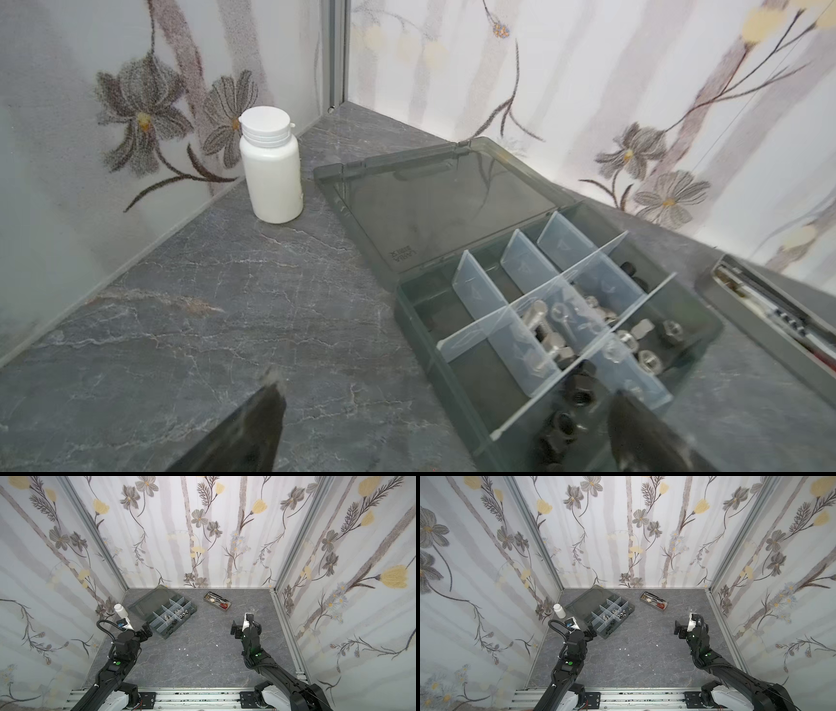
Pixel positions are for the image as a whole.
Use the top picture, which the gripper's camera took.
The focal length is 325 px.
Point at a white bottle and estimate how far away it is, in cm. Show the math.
Pixel: (269, 170)
Edges: (262, 105), (282, 223)
Span in pixels = √((282 - 262)² + (223 - 105)²) = 120 px
Physical span ≈ 11.2 cm
Distance from the camera = focal length · physical span / span in pixels = 325 · 11.2 / 120 = 30.3 cm
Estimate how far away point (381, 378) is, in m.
0.272
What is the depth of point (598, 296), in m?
0.372
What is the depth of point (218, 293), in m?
0.287
